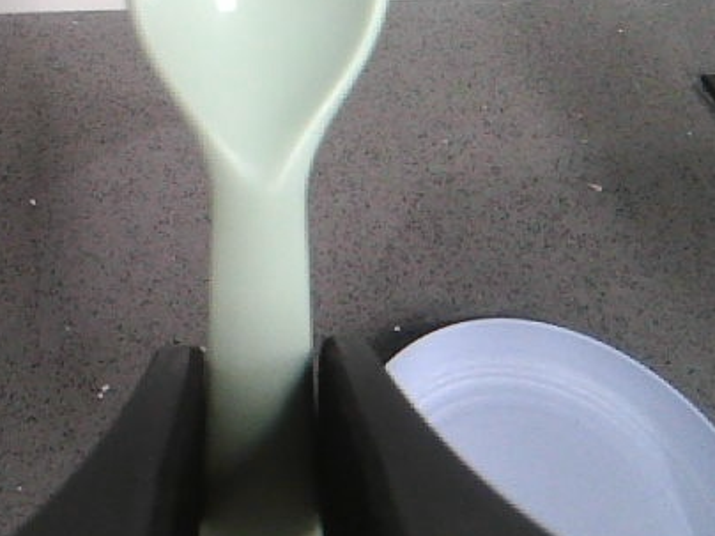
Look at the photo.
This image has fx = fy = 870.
Depth estimate for the spoon located at 255,27, please. (Unit: meters) roughly 0.142 m
The point at 570,126 and the point at 345,312: which of them is farther from the lens? the point at 570,126
Tell me the distance between the camera and the point at 397,23. (Unit: meters) roughly 0.624 m
what depth is the point at 521,154 at
(Unit: meters) roughly 0.585 m
How far off is the point at 482,336 from whoever took this picture in meters? roughly 0.468 m
What's the camera's distance to the point at 476,202 in meters? roughly 0.551 m
Can you tell how far the point at 303,358 is from the camera in meters? roughly 0.111 m
